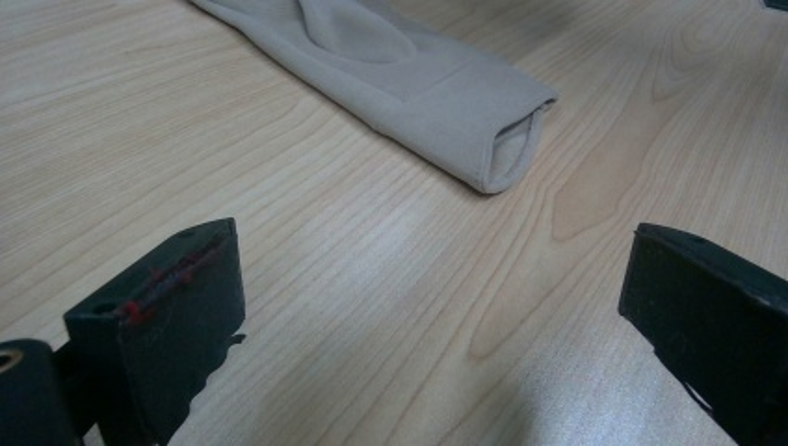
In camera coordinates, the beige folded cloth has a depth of 19.1 centimetres.
